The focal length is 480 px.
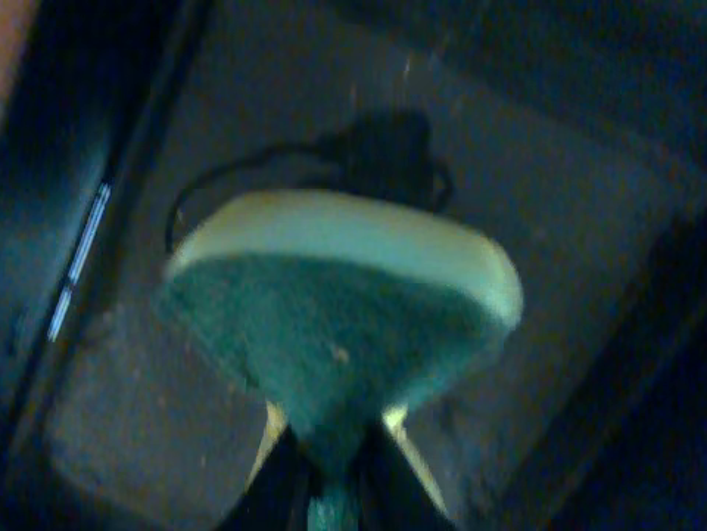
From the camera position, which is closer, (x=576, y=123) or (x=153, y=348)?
(x=576, y=123)

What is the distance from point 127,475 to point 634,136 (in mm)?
199

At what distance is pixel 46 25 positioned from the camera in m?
0.099

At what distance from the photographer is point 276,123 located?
14.0 cm

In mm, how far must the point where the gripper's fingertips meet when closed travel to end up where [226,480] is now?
94

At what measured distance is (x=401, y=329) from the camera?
3.00 inches

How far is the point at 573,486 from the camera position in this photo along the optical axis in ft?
0.527

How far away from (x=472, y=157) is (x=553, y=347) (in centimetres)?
6.4

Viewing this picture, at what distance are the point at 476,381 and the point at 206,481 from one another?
0.101 meters

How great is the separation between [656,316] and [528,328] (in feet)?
0.125

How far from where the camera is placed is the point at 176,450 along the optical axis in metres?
0.167

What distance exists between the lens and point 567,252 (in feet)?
0.472

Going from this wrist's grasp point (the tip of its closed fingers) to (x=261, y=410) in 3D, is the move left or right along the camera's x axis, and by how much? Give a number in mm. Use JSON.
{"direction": "left", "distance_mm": 28}

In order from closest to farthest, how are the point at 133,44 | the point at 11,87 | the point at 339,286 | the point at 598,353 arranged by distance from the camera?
1. the point at 339,286
2. the point at 11,87
3. the point at 133,44
4. the point at 598,353

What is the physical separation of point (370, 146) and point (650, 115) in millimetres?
78

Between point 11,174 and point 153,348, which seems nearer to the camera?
point 11,174

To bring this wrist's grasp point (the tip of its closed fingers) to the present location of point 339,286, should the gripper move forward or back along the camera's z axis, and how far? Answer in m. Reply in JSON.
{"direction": "back", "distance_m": 0.021}

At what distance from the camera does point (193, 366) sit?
15.9cm

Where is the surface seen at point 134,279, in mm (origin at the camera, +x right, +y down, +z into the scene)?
(-71, 5, 153)

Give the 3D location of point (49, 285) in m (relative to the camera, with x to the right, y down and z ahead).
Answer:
(-0.095, 0.006, 0.146)

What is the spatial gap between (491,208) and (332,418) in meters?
0.088

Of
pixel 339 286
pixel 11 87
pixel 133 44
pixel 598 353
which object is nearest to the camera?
pixel 339 286

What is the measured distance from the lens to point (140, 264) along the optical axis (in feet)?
0.498

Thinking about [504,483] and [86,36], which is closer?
[86,36]

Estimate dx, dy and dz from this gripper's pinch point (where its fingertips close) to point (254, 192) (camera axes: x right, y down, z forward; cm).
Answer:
(-2.7, -5.6, 5.0)

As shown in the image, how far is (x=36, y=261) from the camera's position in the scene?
13.5 centimetres

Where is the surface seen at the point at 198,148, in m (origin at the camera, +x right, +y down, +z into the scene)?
(-0.047, -0.035, 0.143)
